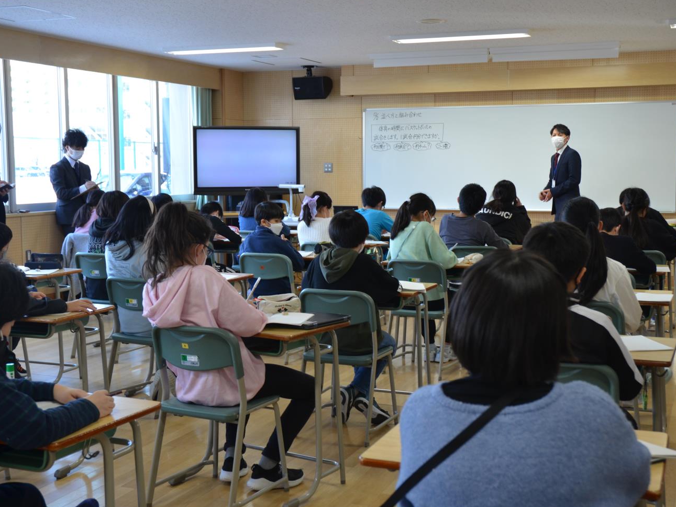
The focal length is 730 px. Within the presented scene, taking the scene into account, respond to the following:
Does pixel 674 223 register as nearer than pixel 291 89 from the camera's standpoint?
Yes

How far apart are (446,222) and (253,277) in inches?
60.2

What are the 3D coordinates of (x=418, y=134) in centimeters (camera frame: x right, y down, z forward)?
(106, -158, 970)

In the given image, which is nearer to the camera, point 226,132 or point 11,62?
point 11,62

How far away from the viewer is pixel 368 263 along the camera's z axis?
3723 mm

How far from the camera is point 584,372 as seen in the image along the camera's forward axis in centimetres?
208

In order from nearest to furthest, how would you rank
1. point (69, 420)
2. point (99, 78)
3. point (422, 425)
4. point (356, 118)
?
point (422, 425)
point (69, 420)
point (99, 78)
point (356, 118)

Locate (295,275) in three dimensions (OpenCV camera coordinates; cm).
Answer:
(-37, 19, 638)

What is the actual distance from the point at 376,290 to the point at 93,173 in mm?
5666

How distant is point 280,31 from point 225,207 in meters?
3.56

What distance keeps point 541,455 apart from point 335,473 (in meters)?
2.31

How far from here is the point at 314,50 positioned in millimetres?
8635

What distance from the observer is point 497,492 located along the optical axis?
3.83 ft

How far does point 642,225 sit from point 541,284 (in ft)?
16.2

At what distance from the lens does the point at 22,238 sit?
729 cm

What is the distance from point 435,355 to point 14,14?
462cm

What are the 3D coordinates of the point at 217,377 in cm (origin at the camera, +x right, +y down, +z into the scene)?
(-45, 47, 276)

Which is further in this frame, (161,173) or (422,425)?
(161,173)

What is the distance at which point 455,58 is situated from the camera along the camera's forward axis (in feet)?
28.8

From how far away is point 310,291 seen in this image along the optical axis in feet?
11.5

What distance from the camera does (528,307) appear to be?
48.3 inches

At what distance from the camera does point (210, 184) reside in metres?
9.87

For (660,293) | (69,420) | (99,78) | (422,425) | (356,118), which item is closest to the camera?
(422,425)
